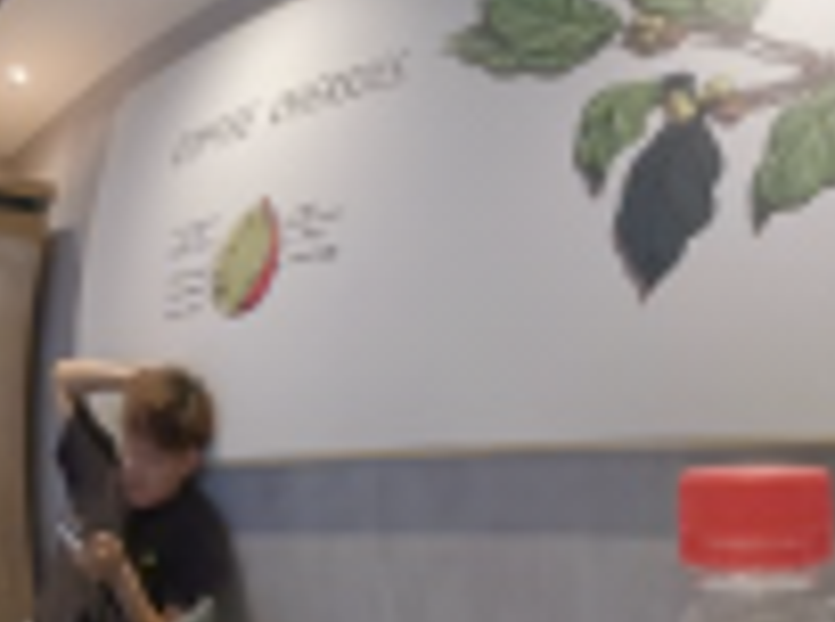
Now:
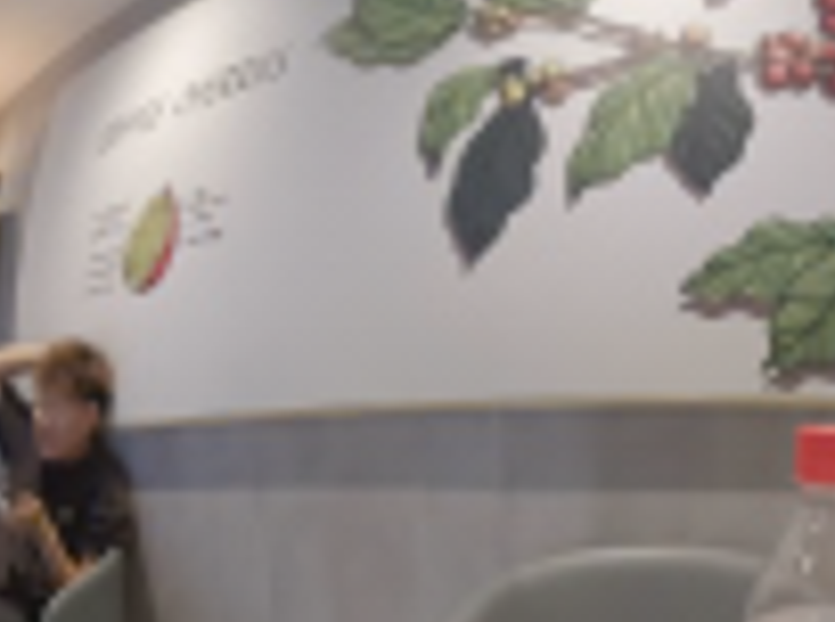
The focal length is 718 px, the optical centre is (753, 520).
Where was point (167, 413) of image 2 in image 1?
[275, 449]
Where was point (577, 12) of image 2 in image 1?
[741, 28]
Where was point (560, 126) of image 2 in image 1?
[738, 147]
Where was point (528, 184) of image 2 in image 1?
[708, 206]
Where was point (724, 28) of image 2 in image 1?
out of view
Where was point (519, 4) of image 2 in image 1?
[677, 18]
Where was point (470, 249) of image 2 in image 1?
[647, 274]
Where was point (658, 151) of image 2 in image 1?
out of view
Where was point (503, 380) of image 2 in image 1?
[688, 418]
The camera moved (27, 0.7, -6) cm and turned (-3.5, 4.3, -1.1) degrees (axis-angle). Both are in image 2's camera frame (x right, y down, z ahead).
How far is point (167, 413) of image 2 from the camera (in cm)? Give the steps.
Same point in image 1: (275, 449)
Lens distortion: too large to triangulate
Depth by eye ≈ 123.7 cm
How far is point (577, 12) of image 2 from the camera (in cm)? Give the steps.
Same point in image 1: (741, 28)
Lens distortion: too large to triangulate
Depth by eye ≈ 114.5 cm
